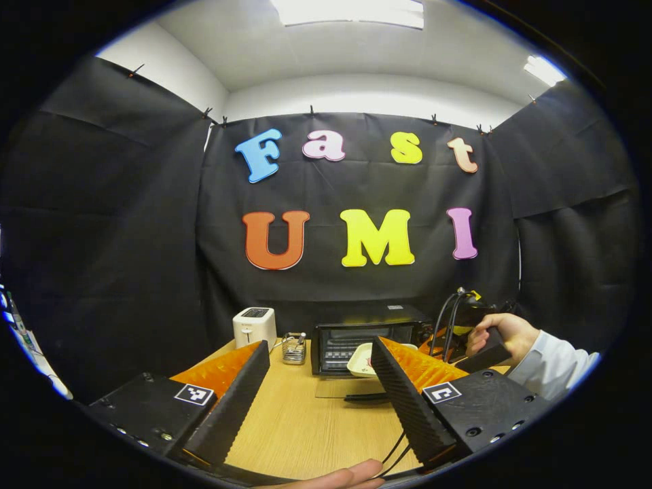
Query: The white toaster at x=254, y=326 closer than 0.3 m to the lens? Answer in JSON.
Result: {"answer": false}
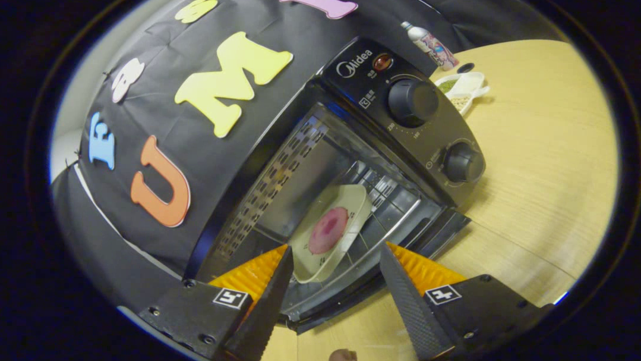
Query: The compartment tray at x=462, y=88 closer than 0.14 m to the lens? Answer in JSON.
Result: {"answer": false}
